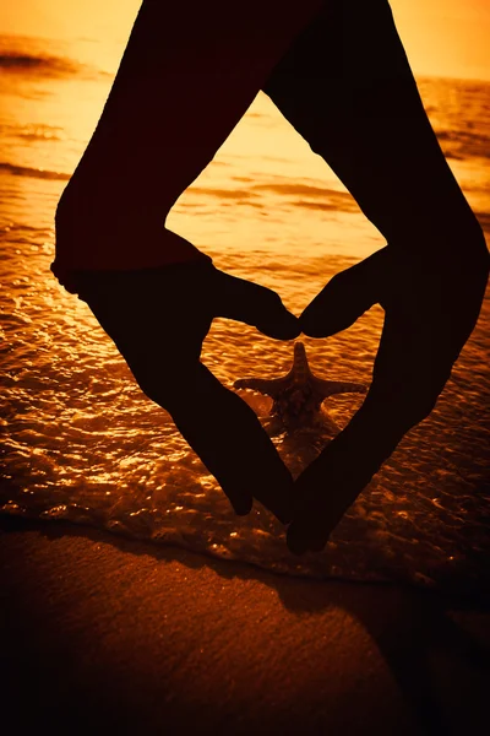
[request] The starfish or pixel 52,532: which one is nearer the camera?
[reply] Pixel 52,532.
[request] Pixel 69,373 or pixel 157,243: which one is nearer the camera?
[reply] Pixel 157,243.
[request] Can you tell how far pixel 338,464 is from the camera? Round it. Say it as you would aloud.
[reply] Forty-eight centimetres.
